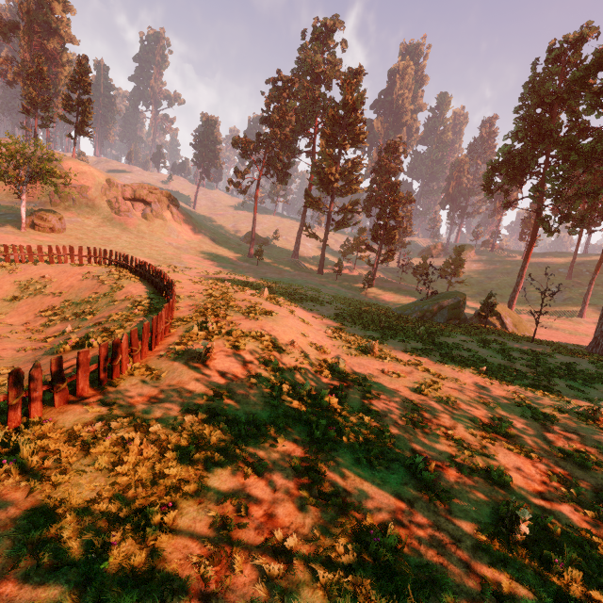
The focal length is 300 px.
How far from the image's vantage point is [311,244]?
3135 inches

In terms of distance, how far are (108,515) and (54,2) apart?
98.0m

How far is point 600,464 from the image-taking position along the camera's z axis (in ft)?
28.4

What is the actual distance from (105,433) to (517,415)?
1305cm

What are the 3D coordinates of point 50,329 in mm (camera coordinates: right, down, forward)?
(-12778, 1415, 15344)

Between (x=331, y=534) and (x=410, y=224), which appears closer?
(x=331, y=534)

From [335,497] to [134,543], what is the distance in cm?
355

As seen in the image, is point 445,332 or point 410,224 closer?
point 445,332

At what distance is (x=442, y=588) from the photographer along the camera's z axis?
467 cm

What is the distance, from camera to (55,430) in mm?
6492

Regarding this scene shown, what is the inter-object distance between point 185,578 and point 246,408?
4.25m

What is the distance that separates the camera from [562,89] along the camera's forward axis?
29922 mm

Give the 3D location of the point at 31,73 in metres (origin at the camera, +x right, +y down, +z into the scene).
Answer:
(-46.89, -39.53, 52.38)

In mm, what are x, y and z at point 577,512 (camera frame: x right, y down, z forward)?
(6273, 4794, 6863)

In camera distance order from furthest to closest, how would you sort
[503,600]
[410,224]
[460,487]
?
[410,224] > [460,487] > [503,600]

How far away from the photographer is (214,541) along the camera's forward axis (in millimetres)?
4789

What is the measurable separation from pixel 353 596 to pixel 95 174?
6345cm

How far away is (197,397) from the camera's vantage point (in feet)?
27.4

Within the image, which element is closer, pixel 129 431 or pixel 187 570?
pixel 187 570

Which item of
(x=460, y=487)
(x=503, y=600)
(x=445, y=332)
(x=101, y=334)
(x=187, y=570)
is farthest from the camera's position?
(x=445, y=332)

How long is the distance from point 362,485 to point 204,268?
35.2 metres

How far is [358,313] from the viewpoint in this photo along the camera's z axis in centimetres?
2806

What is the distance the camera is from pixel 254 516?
17.6 ft
